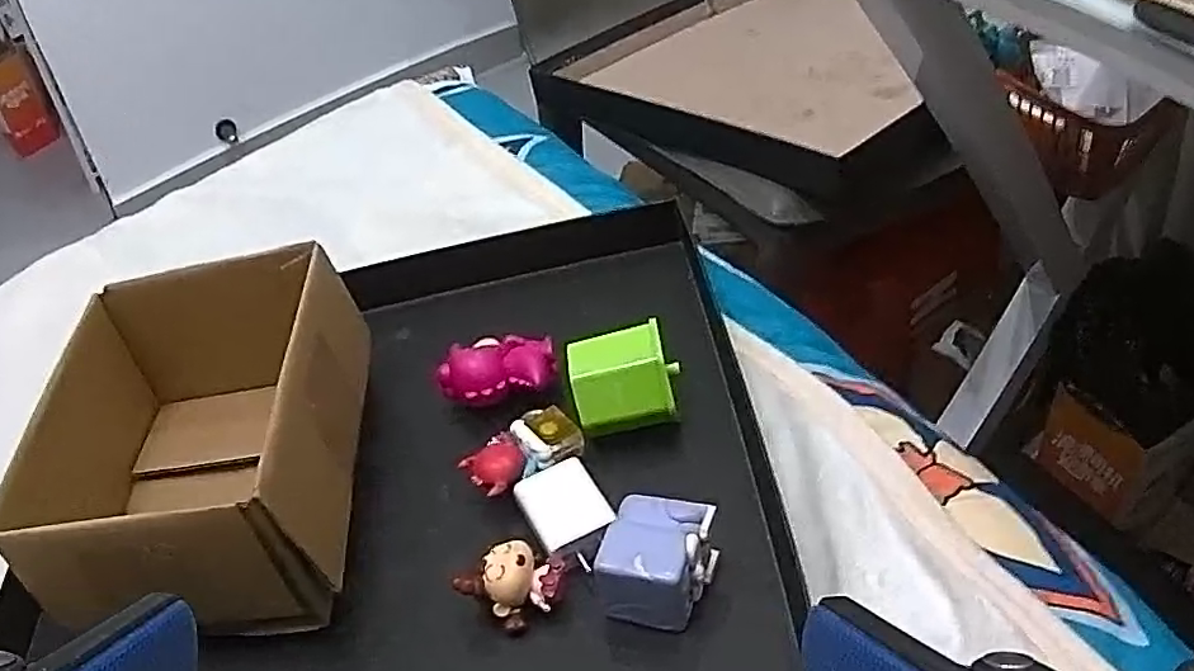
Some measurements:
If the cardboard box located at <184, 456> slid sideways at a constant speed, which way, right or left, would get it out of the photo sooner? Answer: left
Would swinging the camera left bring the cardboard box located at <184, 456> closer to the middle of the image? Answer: yes
